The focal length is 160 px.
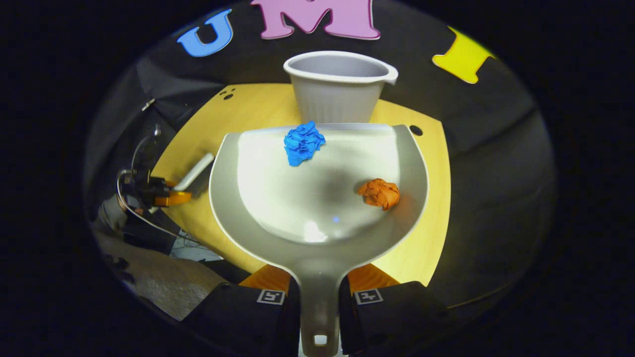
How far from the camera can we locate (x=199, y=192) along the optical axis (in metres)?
0.382

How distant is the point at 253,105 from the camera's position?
53.5 cm

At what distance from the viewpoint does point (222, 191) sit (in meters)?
0.143

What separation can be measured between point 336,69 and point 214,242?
0.622 metres

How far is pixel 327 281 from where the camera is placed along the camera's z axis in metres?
0.091

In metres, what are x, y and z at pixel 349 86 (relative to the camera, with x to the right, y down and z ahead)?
(0.050, -0.178, 0.210)

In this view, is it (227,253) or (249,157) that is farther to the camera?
(227,253)

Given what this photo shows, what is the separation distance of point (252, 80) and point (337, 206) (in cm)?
81.8

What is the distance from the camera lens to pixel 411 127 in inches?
17.90

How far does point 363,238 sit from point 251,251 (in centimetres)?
10.1

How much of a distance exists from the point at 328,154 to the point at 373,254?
0.124 metres

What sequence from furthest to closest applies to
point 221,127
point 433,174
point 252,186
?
point 221,127
point 433,174
point 252,186

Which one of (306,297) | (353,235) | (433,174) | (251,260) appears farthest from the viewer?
(433,174)

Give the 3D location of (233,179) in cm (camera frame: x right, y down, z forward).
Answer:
(-9.7, -0.4, 16.3)

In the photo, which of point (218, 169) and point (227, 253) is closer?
point (218, 169)

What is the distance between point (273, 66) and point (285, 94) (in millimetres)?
158

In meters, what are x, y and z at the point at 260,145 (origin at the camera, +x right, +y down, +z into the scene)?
(-0.069, -0.051, 0.177)

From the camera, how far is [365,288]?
7.5cm

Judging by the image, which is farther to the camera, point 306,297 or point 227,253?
point 227,253

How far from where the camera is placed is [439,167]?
38.9 centimetres

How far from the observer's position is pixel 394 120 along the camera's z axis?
1.548 feet

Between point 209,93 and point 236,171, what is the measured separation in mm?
923

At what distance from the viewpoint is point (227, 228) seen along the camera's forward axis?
0.117 m
